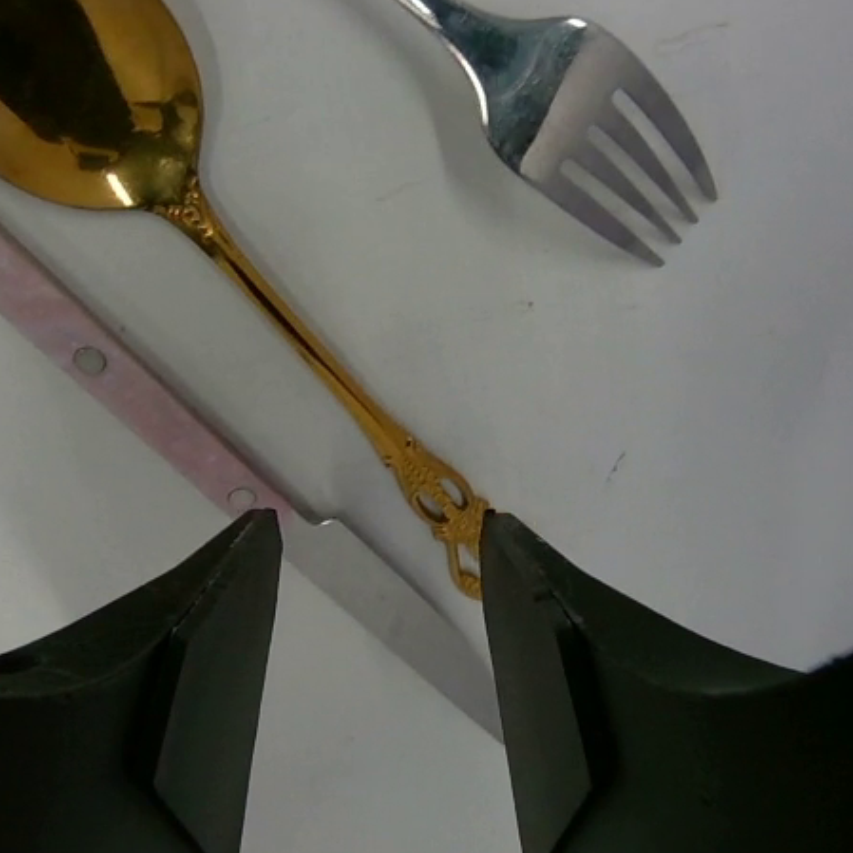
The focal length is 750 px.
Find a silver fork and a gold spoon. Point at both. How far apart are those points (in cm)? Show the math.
Silver fork: at (548, 78), depth: about 13.0 cm
Gold spoon: at (59, 75), depth: about 12.2 cm
Difference across the image: about 8.2 cm
Depth difference = 13.0 - 12.2 = 0.8 cm
Straight-line distance = sqrt(difference across the image^2 + depth difference^2) = sqrt(8.2^2 + 0.8^2) = 8.2 cm
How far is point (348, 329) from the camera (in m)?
0.165
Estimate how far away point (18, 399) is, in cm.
16.1
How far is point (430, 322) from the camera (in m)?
0.167
